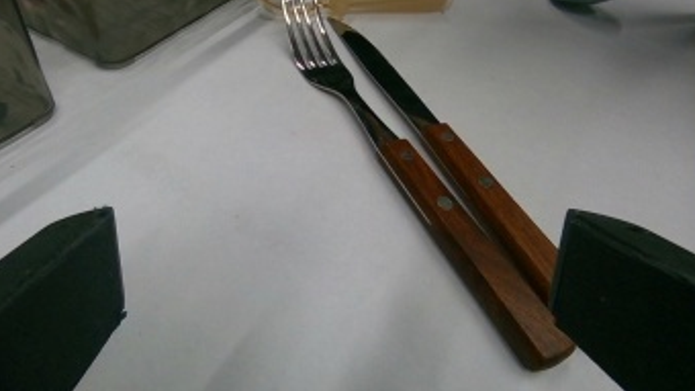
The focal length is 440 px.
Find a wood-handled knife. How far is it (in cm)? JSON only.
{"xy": [530, 246], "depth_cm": 15.2}
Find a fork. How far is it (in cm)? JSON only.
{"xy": [540, 346], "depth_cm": 12.8}
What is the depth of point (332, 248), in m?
0.157
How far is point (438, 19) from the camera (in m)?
0.275
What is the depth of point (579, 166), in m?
0.198
